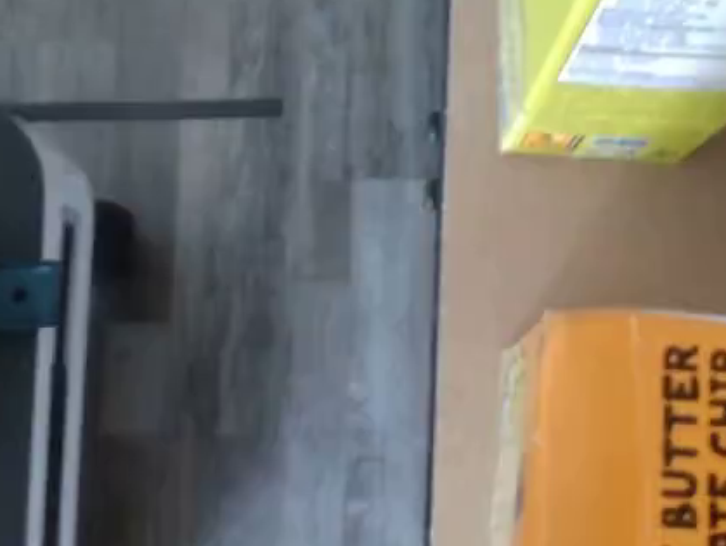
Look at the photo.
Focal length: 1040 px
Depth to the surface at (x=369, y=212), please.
40.3 inches
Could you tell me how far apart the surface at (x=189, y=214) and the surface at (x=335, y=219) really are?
5.7 inches
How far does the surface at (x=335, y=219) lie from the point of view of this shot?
40.4 inches
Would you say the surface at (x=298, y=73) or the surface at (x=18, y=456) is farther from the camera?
the surface at (x=298, y=73)
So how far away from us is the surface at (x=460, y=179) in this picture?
11.3 inches
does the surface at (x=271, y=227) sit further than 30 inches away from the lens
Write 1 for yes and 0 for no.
1
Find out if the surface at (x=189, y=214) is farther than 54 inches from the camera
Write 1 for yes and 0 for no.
0
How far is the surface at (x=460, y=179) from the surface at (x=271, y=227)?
29.7 inches
